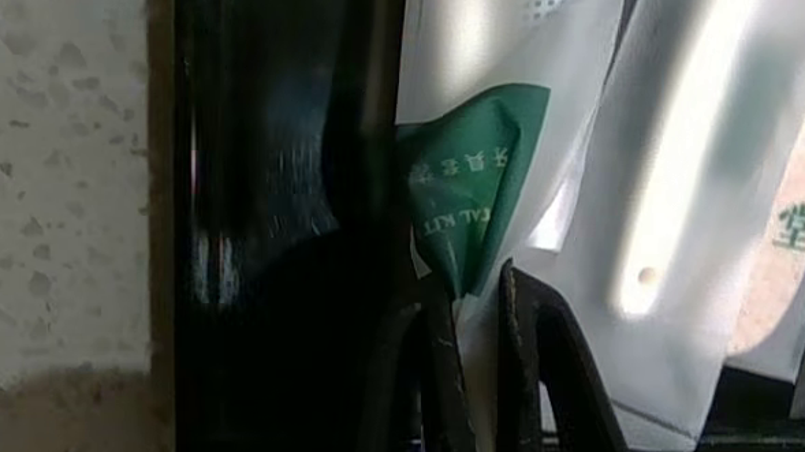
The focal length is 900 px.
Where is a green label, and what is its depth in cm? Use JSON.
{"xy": [488, 105], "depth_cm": 14.7}
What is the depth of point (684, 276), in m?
0.171
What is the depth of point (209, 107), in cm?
16.6
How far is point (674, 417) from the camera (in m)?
0.176
